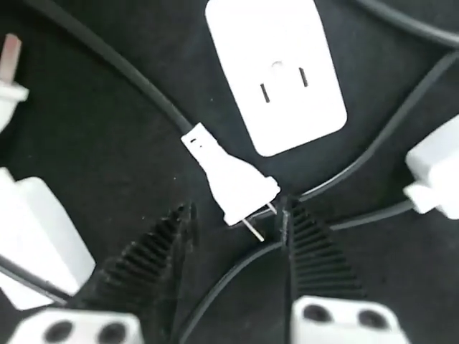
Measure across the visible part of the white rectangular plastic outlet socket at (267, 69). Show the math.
True size ≈ 3.3 cm
Opposite edges: (228, 82), (328, 50)
Size in pixels = √((328 − 228)² + (82 − 50)²) = 105 px
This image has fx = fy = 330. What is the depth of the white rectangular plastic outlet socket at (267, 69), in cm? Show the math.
Distance from the camera = focal length × true size ÷ size in pixels = 330 × 3.3 ÷ 105 = 10.4 cm
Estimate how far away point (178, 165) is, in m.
0.13
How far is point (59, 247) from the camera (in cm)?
13.5
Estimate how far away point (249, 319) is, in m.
0.17
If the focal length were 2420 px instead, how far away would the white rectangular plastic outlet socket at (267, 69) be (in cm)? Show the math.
Distance from the camera = focal length × true size ÷ size in pixels = 2420 × 3.3 ÷ 105 = 76.1 cm
